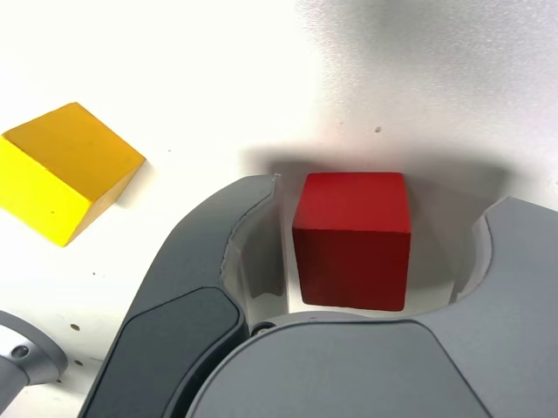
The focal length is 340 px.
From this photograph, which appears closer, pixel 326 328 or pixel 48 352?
pixel 326 328

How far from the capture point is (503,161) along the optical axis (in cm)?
12.8

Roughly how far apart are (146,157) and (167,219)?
0.038 metres

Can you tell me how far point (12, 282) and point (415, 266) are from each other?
0.966 feet

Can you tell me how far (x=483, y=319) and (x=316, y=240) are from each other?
2.56 inches

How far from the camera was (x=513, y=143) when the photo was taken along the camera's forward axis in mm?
123

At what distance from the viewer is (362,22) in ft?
0.368

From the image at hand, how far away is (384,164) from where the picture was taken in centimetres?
13.9

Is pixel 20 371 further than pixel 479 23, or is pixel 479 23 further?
pixel 20 371

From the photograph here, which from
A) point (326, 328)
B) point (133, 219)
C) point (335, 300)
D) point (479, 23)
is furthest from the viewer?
point (133, 219)

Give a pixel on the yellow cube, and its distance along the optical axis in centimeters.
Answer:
[65,170], 13.4 centimeters

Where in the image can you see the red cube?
(353, 239)

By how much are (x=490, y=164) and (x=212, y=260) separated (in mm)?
112

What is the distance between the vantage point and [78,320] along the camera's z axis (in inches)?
10.89

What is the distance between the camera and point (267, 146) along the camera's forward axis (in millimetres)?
147

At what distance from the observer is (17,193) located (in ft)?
0.458

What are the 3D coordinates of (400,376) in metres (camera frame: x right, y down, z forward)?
(0.019, 0.026, 0.052)

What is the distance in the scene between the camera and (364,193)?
0.130 metres

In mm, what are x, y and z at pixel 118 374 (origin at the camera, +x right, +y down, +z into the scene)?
(-29, 30, 62)
